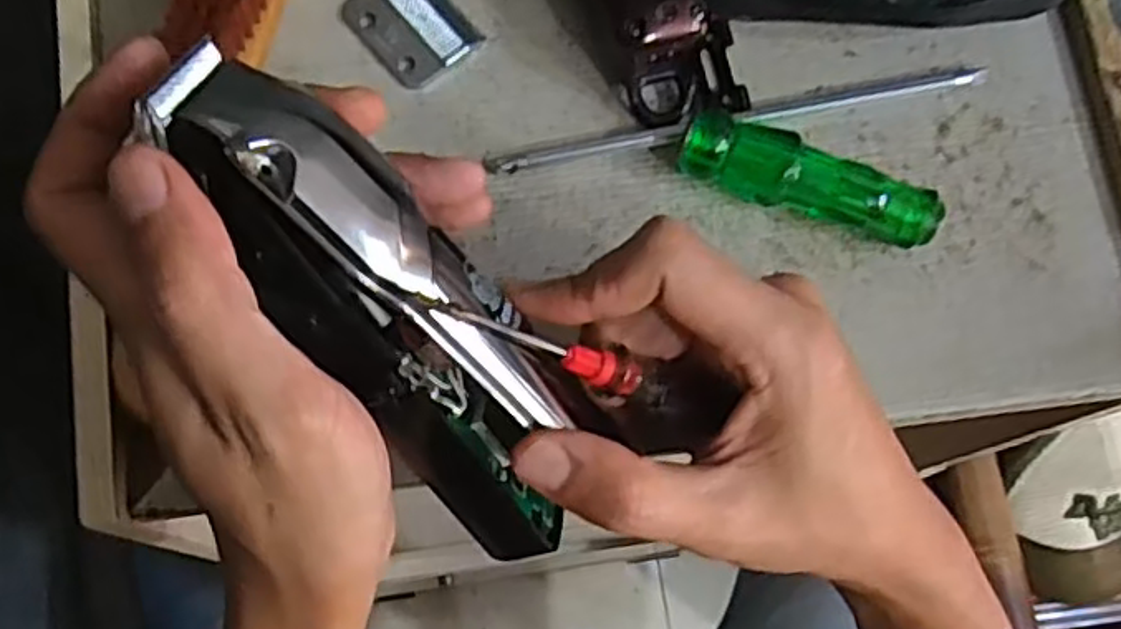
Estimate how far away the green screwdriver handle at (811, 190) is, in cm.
33.3
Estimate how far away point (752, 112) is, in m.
0.343
